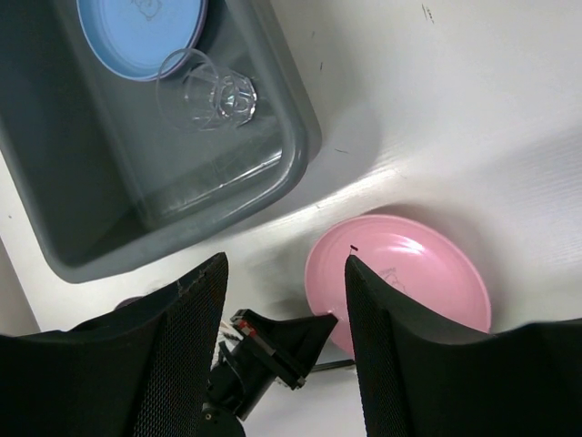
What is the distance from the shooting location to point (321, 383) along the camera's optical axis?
47.3 cm

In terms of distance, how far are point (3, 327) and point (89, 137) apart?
1.658 feet

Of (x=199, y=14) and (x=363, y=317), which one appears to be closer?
(x=363, y=317)

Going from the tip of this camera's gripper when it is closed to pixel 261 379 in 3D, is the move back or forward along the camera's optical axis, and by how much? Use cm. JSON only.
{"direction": "forward", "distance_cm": 21.8}

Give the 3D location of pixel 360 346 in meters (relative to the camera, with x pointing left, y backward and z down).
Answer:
(-0.019, -0.108, 0.040)

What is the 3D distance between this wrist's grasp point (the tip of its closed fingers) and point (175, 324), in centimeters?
6.6

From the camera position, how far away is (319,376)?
0.472 m

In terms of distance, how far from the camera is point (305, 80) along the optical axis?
0.412 metres

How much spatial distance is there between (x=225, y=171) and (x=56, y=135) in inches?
9.17

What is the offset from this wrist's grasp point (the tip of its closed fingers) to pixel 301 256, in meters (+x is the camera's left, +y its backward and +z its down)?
(-0.009, -0.306, 0.032)

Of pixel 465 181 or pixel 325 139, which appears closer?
pixel 465 181

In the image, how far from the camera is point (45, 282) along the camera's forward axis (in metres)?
0.686

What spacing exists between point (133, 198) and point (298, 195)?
10.39 inches

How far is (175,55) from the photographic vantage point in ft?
1.423

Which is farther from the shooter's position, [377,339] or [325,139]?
[325,139]

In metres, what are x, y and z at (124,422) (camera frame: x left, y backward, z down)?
(0.034, -0.068, 0.040)

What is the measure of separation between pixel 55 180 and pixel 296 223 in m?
0.315

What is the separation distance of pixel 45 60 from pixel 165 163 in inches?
8.58

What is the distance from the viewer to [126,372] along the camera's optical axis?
6.4 centimetres

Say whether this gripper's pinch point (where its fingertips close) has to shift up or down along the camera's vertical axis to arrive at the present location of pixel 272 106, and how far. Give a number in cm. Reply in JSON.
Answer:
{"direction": "up", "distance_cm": 10.5}

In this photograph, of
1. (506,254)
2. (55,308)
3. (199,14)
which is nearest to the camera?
(506,254)

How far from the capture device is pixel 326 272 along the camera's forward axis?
1.436 feet

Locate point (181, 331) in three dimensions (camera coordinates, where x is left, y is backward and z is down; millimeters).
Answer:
(30, -92, 30)

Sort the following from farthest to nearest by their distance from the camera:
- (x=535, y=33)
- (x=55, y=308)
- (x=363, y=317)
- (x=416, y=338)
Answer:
(x=55, y=308) → (x=535, y=33) → (x=363, y=317) → (x=416, y=338)

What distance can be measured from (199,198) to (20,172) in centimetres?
21.2

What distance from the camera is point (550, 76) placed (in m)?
0.319

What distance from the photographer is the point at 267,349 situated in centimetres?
37.4
